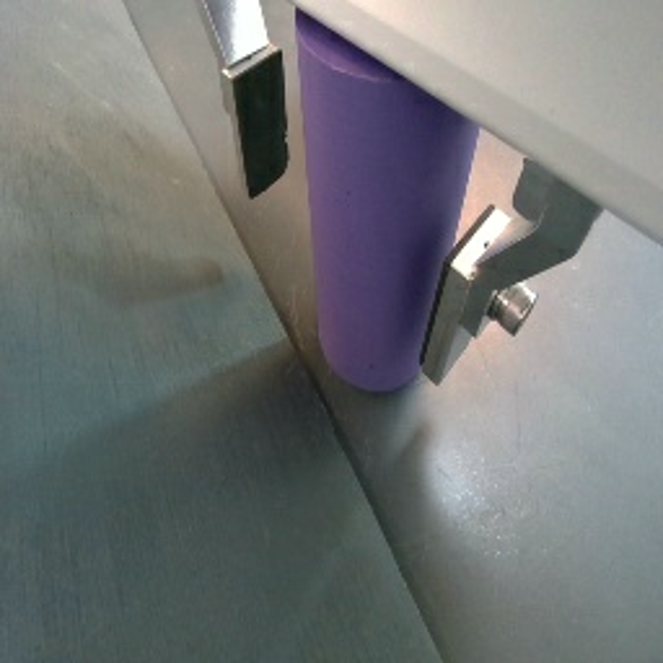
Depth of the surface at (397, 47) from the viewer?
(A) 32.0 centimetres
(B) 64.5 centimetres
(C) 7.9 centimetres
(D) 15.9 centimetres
C

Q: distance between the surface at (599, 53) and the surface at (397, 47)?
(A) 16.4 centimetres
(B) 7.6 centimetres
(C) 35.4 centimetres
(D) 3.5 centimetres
D

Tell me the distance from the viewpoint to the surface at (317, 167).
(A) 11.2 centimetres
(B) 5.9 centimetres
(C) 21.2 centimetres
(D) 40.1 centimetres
A

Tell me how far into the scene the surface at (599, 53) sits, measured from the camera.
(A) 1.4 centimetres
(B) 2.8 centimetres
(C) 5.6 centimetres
C

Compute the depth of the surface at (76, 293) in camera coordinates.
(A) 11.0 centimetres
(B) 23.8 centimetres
A

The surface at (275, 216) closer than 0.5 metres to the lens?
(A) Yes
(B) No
A

